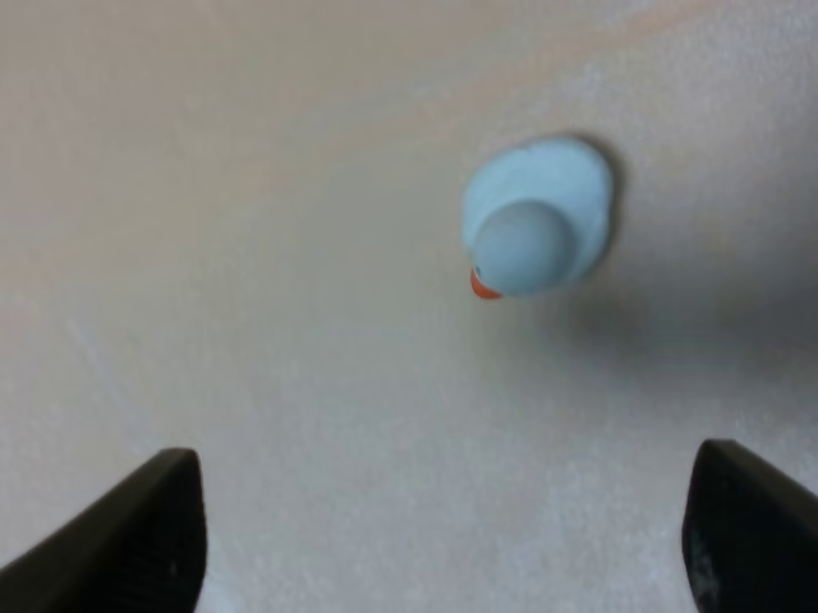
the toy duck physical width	1.8 in
